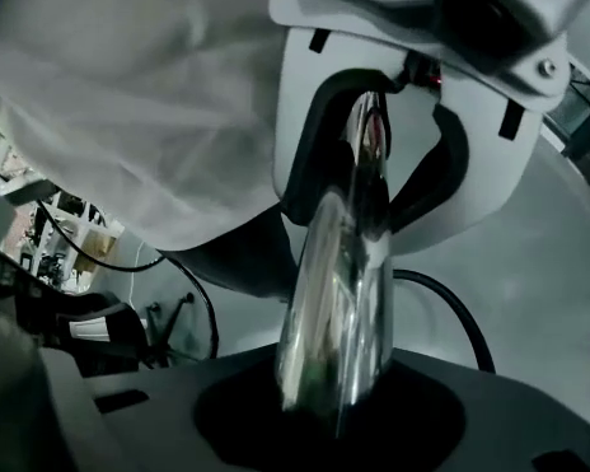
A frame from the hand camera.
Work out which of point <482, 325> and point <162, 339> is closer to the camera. point <482, 325>
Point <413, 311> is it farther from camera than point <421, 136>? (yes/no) no
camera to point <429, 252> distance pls approx. 796 millimetres
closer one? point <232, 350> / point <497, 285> point <497, 285>
